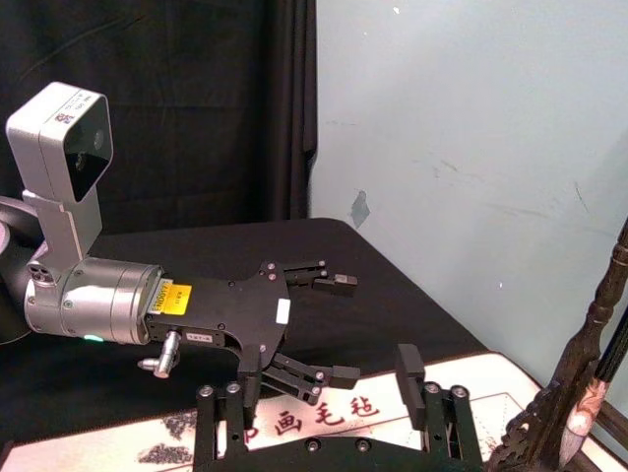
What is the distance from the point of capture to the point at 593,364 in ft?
0.774

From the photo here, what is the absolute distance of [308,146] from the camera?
882mm

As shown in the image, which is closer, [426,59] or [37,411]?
[37,411]

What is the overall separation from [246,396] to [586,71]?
0.378 metres

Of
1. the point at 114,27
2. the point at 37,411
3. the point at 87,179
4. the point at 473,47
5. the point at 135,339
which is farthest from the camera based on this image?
the point at 114,27

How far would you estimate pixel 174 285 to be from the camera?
11.24 inches

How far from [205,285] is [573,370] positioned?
0.257 m

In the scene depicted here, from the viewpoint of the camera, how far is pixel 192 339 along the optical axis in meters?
0.273

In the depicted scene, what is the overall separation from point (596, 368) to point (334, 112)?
657 mm

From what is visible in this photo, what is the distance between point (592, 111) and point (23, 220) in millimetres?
449

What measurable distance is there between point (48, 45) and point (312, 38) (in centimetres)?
49.4

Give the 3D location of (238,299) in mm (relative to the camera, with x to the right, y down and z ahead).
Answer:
(-55, 46, 283)

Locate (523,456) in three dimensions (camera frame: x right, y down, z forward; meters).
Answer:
(0.156, 0.165, 0.288)

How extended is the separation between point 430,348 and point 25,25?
83.0cm

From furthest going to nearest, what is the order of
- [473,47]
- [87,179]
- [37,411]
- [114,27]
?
[114,27] → [473,47] → [37,411] → [87,179]

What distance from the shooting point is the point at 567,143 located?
1.152ft

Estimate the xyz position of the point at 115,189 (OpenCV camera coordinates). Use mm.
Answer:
(-429, -100, 832)

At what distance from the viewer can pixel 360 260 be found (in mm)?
630

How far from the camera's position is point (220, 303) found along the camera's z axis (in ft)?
0.918

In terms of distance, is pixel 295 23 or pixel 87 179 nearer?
pixel 87 179

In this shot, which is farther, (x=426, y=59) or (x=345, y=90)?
(x=345, y=90)

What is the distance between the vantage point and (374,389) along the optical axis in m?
0.384

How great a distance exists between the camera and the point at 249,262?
60.0 centimetres
